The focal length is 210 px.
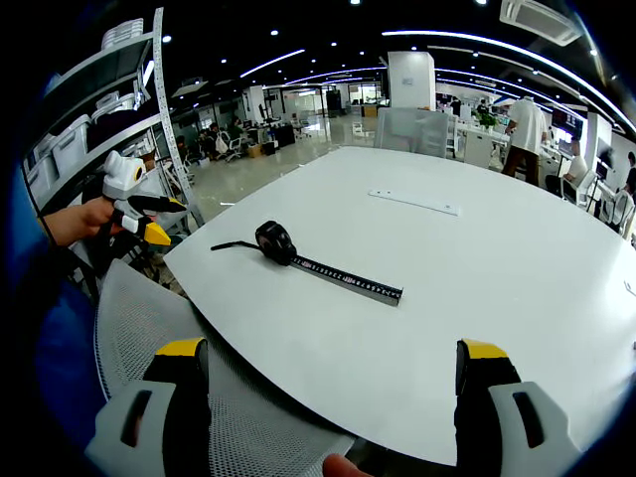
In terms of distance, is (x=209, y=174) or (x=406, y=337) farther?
(x=209, y=174)

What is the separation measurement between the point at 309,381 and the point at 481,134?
315.1cm

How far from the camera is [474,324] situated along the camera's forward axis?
277 millimetres

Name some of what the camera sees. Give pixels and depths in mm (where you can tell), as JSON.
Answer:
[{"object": "blade", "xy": [347, 279], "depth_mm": 382}, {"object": "mesh seat", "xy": [247, 416]}]

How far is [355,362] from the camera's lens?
270mm

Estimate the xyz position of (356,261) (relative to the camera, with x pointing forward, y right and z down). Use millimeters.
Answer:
(434, 62, 37)

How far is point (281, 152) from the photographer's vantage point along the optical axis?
458.5 cm

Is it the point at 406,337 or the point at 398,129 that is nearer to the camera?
the point at 406,337

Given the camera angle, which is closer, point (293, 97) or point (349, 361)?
point (349, 361)

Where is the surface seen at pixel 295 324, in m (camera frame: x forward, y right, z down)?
(0.333, -0.052, 0.135)

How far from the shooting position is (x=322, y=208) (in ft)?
2.071

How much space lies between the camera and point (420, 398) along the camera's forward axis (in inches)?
8.17

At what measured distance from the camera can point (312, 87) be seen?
5382 millimetres

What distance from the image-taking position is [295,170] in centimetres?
95.4

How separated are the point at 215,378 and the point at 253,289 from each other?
0.198 meters

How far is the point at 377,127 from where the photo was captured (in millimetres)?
1157

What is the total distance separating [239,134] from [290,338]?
5.930 metres

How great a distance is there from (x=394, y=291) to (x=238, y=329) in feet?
0.918
